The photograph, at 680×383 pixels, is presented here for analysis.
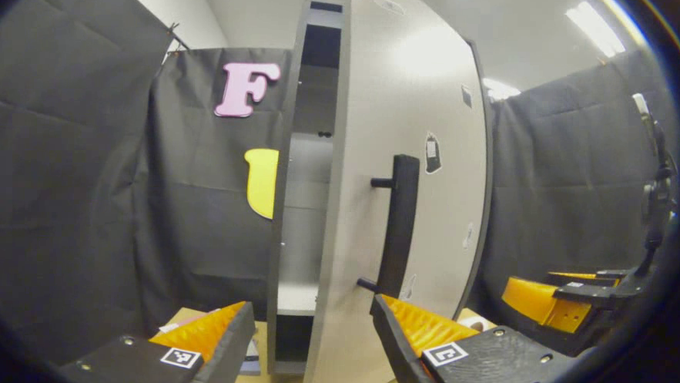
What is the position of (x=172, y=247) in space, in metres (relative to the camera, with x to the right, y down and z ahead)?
(-0.758, 0.318, 0.926)

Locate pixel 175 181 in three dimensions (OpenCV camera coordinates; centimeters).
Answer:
(-76.7, -3.9, 96.8)

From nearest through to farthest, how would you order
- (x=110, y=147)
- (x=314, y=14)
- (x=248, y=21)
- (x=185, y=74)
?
(x=314, y=14) < (x=110, y=147) < (x=185, y=74) < (x=248, y=21)

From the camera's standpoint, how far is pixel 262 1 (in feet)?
6.19

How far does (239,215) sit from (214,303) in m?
0.53

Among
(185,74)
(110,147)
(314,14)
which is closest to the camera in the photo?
(314,14)

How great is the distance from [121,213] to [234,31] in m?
3.13

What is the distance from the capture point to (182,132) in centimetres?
101.1

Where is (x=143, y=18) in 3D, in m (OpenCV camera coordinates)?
(-0.954, -0.976, 0.623)

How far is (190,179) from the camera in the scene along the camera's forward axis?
1.00 meters

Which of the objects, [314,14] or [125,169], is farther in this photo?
[125,169]

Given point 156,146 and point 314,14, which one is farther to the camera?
point 156,146

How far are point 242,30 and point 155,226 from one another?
10.124ft

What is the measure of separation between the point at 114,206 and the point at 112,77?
650 millimetres

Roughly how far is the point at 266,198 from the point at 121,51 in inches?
43.24

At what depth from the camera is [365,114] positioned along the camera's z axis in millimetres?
196

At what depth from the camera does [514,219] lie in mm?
993

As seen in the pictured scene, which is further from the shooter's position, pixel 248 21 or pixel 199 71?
pixel 248 21

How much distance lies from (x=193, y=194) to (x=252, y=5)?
8.686ft

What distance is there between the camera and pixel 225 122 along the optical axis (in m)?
1.11

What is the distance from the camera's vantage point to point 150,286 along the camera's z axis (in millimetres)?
849

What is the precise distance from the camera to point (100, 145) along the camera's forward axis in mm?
622

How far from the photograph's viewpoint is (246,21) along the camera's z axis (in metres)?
2.25
